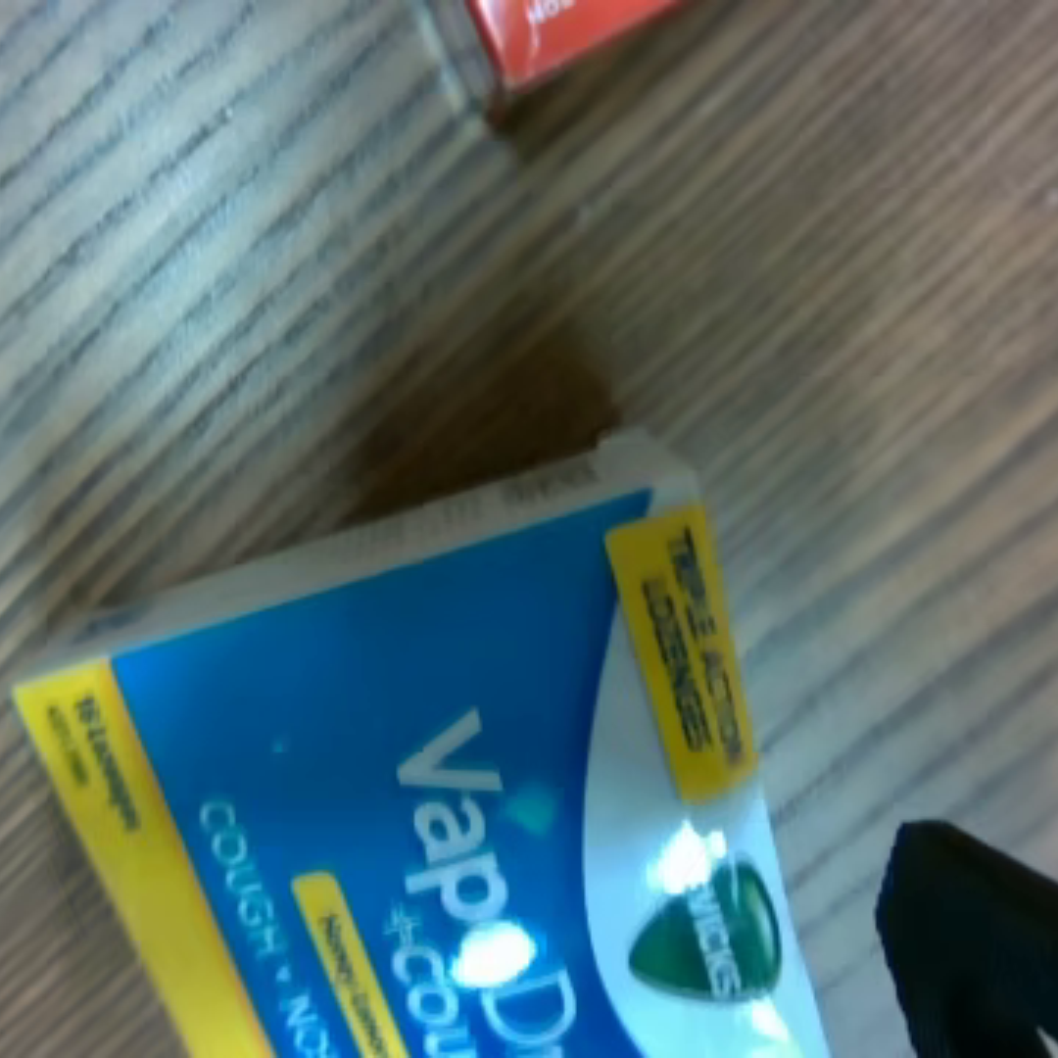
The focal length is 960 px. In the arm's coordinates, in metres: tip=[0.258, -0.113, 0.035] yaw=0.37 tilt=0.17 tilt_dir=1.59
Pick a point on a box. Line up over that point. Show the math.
Box: at (395, 745)
Going straight down, the gripper lands at: (406, 793)
Gap right in the picture ≈ -0.001 m
Gap up in the picture ≈ 0.006 m
Picture right, in the arm's axes = (cos(yaw), sin(yaw)) = (cos(0.37), sin(0.37)) = (0.932, 0.362)
Picture up, in the arm's axes = (-sin(yaw), cos(yaw)) = (-0.362, 0.932)
Move = gap right × picture right + gap up × picture up = -0.001 × (0.932, 0.362) + 0.006 × (-0.362, 0.932) = (-0.003, 0.005) m
Goal = tip + move = (0.258, -0.113) + (-0.003, 0.005) = (0.255, -0.108) m
Length of the move = √((-0.003)² + 0.005²) = 0.006 m
Lined up to begin with (within 0.02 m)? 0.006 < 0.02, so yes
